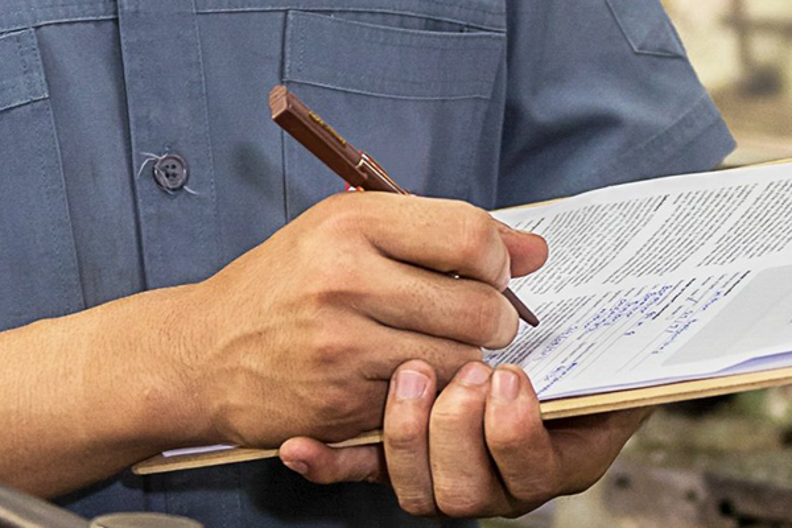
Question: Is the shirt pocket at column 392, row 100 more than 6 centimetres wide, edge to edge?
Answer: yes

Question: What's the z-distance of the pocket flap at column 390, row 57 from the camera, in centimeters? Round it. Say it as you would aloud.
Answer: one hundred three centimetres

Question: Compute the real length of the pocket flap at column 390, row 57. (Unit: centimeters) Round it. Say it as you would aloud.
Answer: thirteen centimetres

